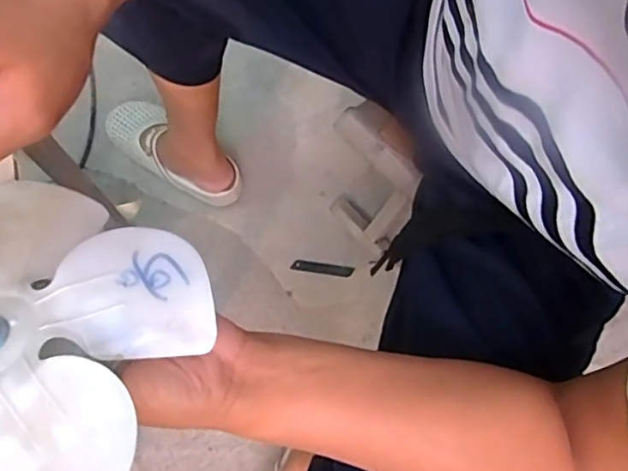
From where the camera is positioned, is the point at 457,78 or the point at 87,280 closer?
the point at 87,280

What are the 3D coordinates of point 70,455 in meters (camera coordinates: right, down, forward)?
(-0.093, 0.085, 0.214)

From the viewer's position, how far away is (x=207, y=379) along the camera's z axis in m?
0.290

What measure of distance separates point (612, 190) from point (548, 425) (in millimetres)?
133

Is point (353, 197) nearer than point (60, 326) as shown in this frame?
No

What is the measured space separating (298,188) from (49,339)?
2.373 feet

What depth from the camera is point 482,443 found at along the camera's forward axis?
1.005 ft

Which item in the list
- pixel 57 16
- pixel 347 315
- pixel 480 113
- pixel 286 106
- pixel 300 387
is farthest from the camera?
pixel 286 106

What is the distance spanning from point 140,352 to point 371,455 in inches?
5.64

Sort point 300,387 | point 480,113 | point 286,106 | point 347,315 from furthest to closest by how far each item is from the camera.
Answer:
point 286,106 → point 347,315 → point 480,113 → point 300,387

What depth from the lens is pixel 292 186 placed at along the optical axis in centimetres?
95.5

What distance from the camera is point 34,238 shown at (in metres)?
0.291

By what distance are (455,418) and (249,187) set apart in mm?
692

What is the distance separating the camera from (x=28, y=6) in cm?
23.0

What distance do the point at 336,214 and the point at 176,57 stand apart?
0.364 metres

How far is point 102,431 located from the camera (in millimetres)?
217

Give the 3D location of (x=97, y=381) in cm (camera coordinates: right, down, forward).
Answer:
(-8.7, 5.9, 22.7)

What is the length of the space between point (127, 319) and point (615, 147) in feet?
0.795

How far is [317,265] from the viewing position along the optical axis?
0.908 m

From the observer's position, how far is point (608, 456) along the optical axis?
0.302 meters

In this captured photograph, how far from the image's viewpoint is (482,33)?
292mm

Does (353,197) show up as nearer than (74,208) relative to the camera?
No

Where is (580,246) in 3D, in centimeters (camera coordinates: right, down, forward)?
(14.1, 0.6, 30.0)
